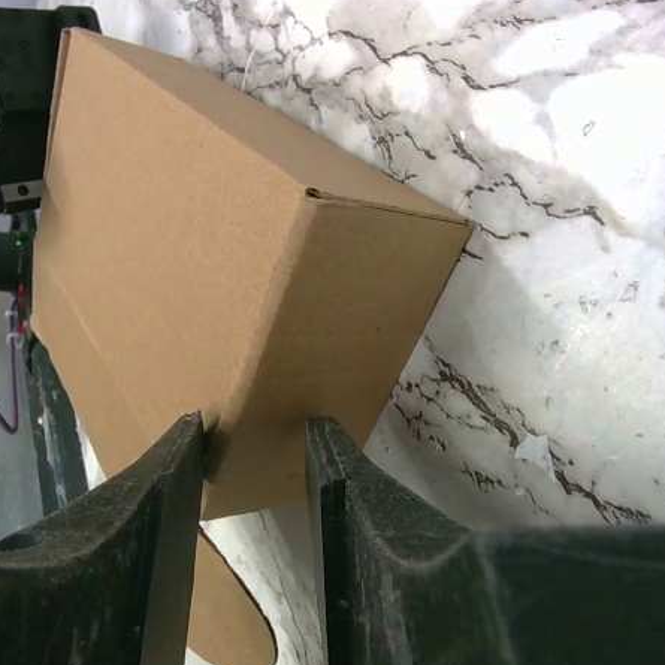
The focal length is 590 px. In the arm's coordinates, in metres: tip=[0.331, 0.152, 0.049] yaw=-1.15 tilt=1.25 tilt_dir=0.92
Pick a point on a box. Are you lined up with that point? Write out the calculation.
Box: pixel (192, 247)
Spot straight below the gripper: (256, 426)
Error right in the image ≈ -0.008 m
Error up in the image ≈ 0.046 m
Image right, in the arm's axes = (cos(yaw), sin(yaw)) = (cos(-1.15), sin(-1.15)) = (0.408, -0.913)
Image up, in the arm's axes = (-sin(yaw), cos(yaw)) = (0.913, 0.408)
Move = error right × image right + error up × image up = -0.008 × (0.408, -0.913) + 0.046 × (0.913, 0.408) = (0.039, 0.026) m
Target = tip + move = (0.331, 0.152) + (0.039, 0.026) = (0.370, 0.178) m
Distance to move = √(0.039² + 0.026²) = 0.047 m
Lined up (within 0.02 m)? 0.047 ≥ 0.02, so no
